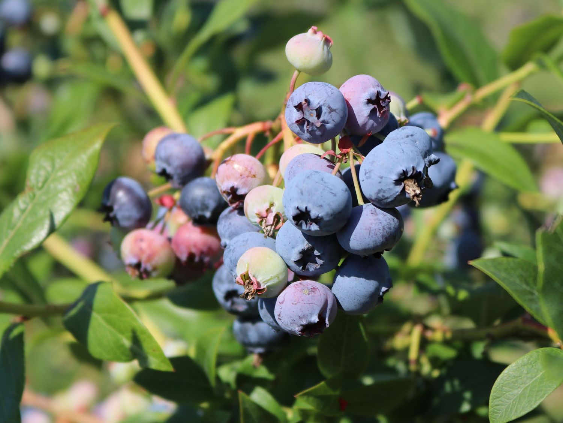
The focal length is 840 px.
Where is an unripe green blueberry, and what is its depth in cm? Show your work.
Position in the image: (261, 273)
Edges: (246, 250), (276, 296)
Size in pixels = √((276 - 246)² + (296 - 250)²) = 55 px
Actual size ≈ 1.2 cm
Distance = focal length × actual size / size in pixels = 840 × 1.2 / 55 = 18.3 cm
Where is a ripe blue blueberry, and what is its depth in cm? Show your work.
Position in the image: (371, 230)
Edges: (338, 240), (402, 220)
Size in pixels = √((402 - 338)² + (240 - 220)²) = 67 px
Actual size ≈ 1.4 cm
Distance = focal length × actual size / size in pixels = 840 × 1.4 / 67 = 17.6 cm
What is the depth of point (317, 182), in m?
0.174
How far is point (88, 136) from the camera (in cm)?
22.9
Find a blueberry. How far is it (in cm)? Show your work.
Position in the image: (393, 174)
Edges: (361, 189), (424, 160)
Size in pixels = √((424 - 361)² + (189 - 160)²) = 69 px
Actual size ≈ 1.5 cm
Distance = focal length × actual size / size in pixels = 840 × 1.5 / 69 = 18.3 cm
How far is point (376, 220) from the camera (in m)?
0.176
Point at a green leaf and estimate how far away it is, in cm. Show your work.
Position in the image: (112, 329)
Edges: (76, 302), (170, 370)
Size in pixels = √((170 - 76)² + (370 - 302)²) = 116 px
Actual size ≈ 3.0 cm
Distance = focal length × actual size / size in pixels = 840 × 3.0 / 116 = 21.7 cm
